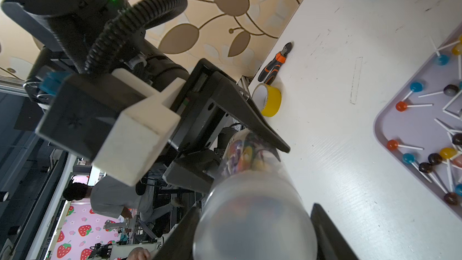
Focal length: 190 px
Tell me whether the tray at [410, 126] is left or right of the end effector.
Right
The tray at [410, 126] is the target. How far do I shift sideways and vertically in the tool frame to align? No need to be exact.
24 centimetres to the right, 5 centimetres down
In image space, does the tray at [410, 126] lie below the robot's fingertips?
No
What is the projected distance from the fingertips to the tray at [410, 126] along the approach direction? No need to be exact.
About 18 centimetres
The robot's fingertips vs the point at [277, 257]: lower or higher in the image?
Higher
